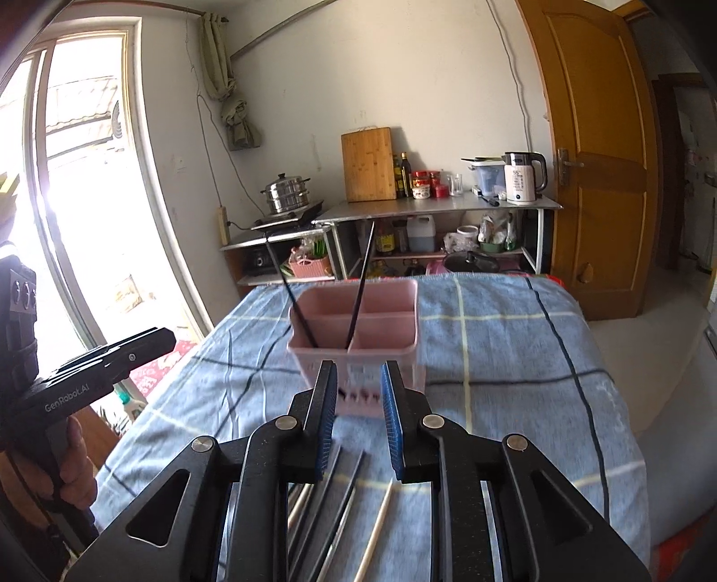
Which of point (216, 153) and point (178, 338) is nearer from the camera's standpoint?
point (216, 153)

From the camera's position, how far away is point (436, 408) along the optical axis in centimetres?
31.6

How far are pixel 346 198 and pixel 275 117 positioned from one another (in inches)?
30.23

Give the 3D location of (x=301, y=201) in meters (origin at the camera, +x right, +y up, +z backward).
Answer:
(-0.315, 0.562, -1.475)

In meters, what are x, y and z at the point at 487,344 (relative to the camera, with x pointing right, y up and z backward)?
(0.202, -0.067, -0.388)

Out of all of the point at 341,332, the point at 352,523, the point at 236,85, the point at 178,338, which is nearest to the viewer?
the point at 352,523

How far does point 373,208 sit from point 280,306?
908mm

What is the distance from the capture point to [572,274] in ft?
3.803

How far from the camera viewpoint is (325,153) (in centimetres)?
156.1

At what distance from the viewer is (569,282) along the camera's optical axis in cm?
118.8

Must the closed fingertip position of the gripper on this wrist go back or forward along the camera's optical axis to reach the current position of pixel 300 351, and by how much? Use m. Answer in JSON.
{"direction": "forward", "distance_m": 0.172}

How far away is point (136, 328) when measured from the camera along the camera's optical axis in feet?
8.126

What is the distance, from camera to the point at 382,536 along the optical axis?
0.190 metres

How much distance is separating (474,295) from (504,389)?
24.0 centimetres

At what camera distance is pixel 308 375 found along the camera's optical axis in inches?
12.83

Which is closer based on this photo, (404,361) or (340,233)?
(404,361)

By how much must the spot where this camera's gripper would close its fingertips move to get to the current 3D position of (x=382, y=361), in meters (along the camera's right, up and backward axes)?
(0.026, -0.026, -0.149)

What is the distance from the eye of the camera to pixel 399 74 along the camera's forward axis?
46.69 inches

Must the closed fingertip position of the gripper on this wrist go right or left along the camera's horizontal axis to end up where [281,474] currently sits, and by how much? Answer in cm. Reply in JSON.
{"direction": "left", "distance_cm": 2.1}

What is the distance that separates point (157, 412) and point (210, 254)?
1287 millimetres

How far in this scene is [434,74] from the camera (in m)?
1.130

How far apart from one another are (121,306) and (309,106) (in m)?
3.671

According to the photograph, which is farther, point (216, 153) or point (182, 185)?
point (216, 153)

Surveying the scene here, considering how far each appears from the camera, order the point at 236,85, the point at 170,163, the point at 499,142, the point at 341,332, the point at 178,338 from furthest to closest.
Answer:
the point at 178,338 → the point at 236,85 → the point at 499,142 → the point at 170,163 → the point at 341,332

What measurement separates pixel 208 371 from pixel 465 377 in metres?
0.447

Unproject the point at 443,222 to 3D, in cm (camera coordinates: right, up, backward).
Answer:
(52.3, 47.2, -155.7)

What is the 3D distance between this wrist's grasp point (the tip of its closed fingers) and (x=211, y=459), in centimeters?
8.2
